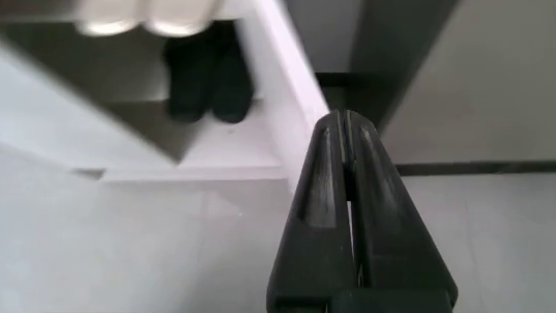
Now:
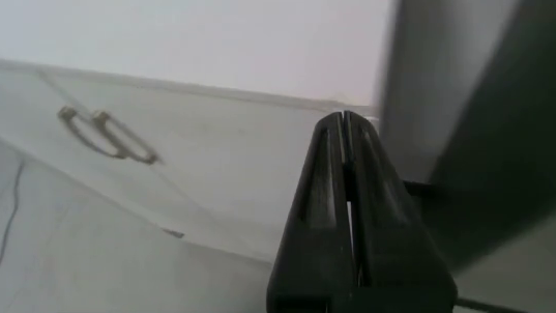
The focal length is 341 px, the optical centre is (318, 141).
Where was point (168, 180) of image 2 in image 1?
[44, 80]
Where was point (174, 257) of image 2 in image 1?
[98, 203]
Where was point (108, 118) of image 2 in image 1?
out of view
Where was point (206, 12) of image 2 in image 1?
out of view
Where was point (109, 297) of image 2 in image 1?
[31, 261]
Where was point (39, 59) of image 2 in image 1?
out of view
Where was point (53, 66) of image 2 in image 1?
out of view
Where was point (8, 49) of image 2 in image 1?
out of view
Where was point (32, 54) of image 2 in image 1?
out of view
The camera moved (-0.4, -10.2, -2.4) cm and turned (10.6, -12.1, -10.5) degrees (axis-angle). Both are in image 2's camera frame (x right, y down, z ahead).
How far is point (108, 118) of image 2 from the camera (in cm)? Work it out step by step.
Match in image 1: out of view, so can't triangulate
Depth ≈ 35.4 cm
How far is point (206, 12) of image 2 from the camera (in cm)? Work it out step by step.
Match in image 1: out of view, so can't triangulate
Depth ≈ 30.2 cm
